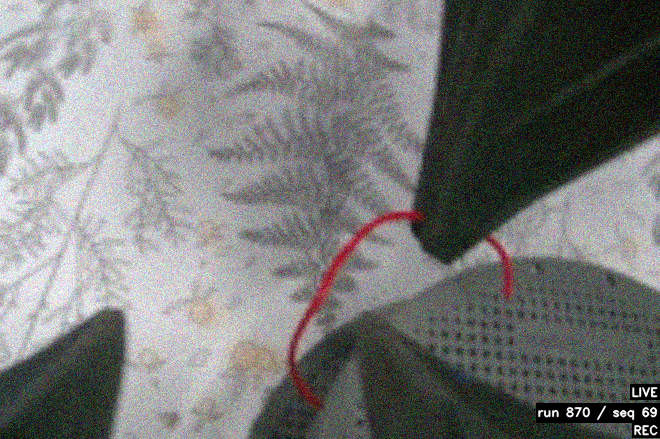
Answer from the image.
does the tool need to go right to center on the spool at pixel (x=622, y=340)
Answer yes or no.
Yes.
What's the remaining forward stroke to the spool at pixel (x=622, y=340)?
Roughly 2.2 cm.
